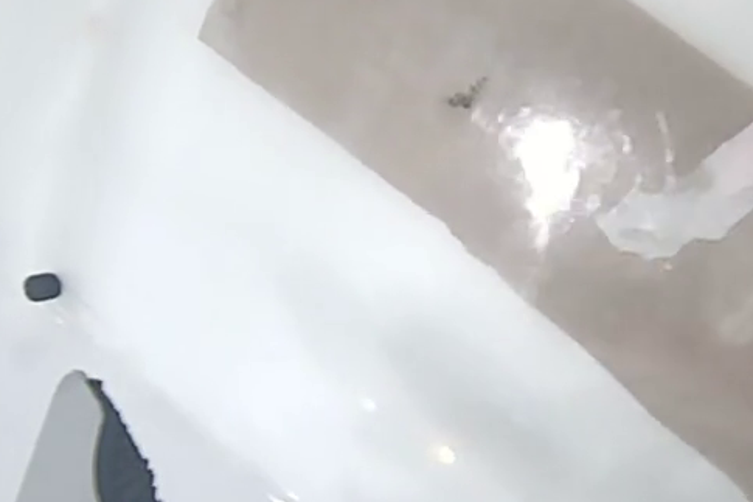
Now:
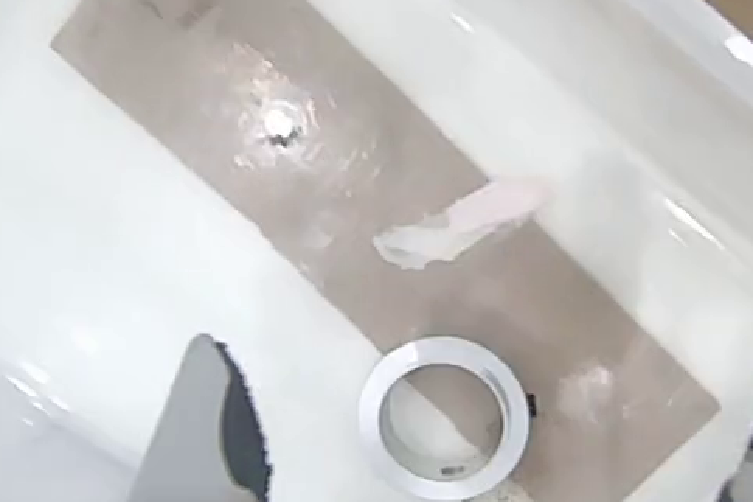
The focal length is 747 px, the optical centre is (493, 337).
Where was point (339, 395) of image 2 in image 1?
[568, 451]
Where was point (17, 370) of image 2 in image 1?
[203, 425]
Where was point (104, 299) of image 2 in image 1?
[281, 335]
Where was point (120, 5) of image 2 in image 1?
out of view
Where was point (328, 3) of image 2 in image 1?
out of view
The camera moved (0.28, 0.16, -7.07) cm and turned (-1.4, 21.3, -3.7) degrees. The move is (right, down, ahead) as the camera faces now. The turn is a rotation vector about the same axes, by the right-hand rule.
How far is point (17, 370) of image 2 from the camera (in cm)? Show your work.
Match in image 1: (203, 425)
Lens distortion: too large to triangulate
Estimated depth ≈ 22.8 cm
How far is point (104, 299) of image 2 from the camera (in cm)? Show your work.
Match in image 1: (281, 335)
Lens distortion: small
Corrected for the turn = (281, 335) rotated by (1.4, -21.3, 3.7) degrees = (-72, 287)
Parallax in x = -72 - 104 = -176 px
Pixels from centre = -72 - 493 = -565 px
Depth = (focal length · move right - pixels from centre · move ahead) / parallax = (747 · 0.28 - (-565) · (-7.07)) / (-176) = (209.16 - 3994.55) / (-176) = -3785.39 / (-176) = 21.5 cm
